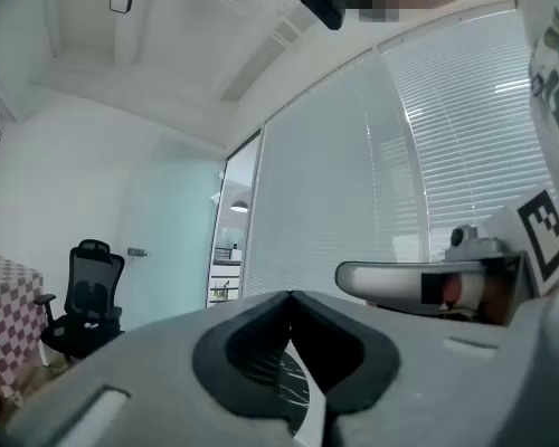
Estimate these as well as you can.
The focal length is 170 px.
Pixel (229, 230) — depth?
Close to 114.6 inches.
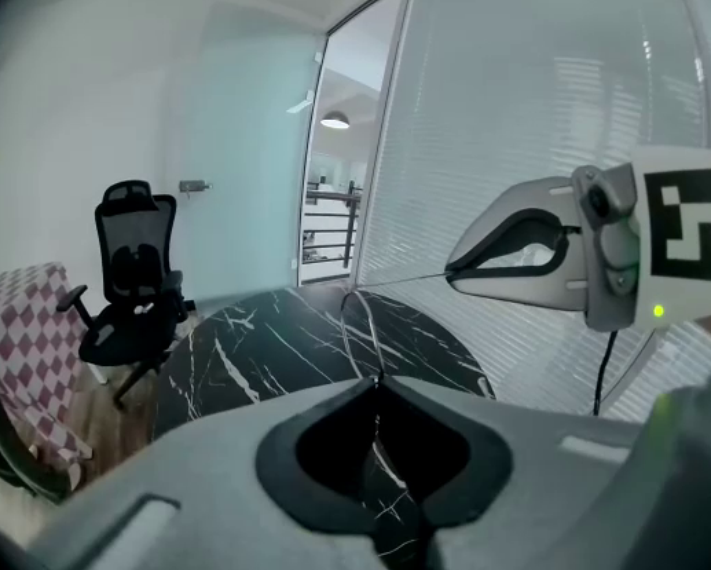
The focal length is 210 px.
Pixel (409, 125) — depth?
Close to 26.6 inches.
